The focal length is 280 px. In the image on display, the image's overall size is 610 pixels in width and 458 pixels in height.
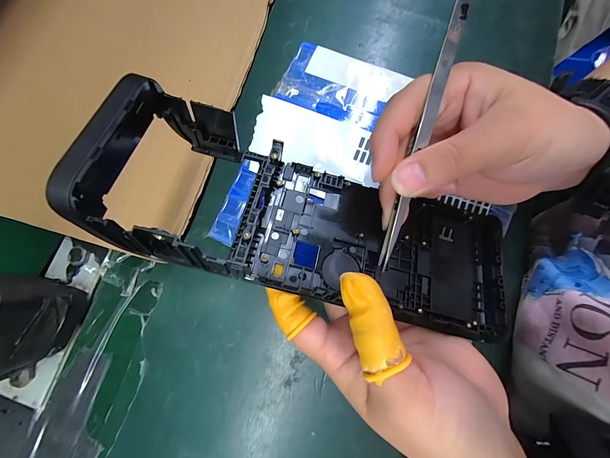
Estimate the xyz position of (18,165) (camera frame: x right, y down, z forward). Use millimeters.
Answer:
(-236, -53, 229)

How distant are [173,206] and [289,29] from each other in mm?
192

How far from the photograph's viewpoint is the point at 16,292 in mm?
160

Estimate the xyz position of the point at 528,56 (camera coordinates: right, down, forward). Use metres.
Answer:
(0.206, -0.159, 0.256)

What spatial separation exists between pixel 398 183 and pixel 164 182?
173 mm

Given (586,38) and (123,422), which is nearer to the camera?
(123,422)

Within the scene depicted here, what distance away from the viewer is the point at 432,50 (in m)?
0.26

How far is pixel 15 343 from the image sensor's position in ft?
0.52

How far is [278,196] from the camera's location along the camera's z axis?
16.4 centimetres

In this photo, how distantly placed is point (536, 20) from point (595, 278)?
242 mm

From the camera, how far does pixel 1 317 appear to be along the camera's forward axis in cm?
15.0

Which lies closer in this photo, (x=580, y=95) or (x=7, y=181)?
(x=580, y=95)

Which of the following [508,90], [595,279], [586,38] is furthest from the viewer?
[586,38]

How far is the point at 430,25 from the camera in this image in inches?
10.14

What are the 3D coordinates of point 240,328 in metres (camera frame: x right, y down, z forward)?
(-0.047, 0.072, 0.208)

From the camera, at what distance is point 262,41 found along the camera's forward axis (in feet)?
0.81

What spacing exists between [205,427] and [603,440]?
219 millimetres

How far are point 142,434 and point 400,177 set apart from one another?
0.24 metres

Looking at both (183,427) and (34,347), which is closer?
(34,347)

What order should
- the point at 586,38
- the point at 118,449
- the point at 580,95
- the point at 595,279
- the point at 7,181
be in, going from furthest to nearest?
the point at 586,38 → the point at 7,181 → the point at 118,449 → the point at 595,279 → the point at 580,95

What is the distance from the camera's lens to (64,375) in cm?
20.4

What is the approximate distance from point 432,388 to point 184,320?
16.9cm

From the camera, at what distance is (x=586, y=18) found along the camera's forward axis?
0.51 metres
